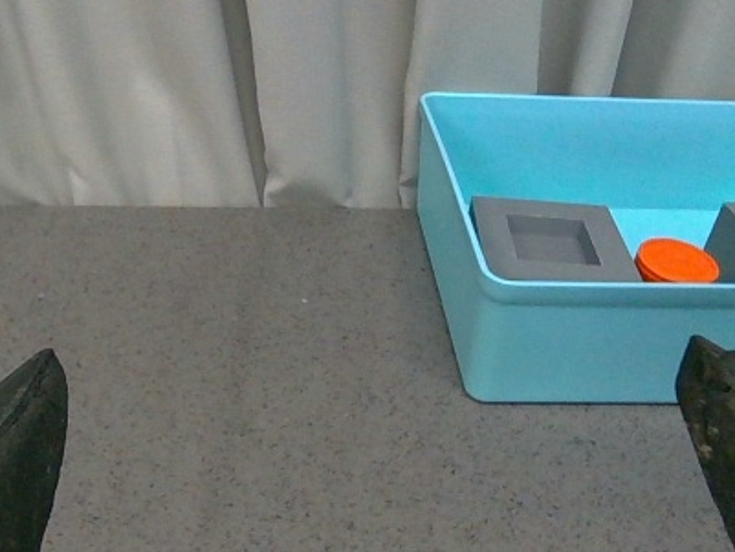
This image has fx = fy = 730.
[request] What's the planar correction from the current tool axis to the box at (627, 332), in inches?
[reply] right 6.9 in, down 7.2 in
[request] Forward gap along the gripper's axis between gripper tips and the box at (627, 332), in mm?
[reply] 243 mm
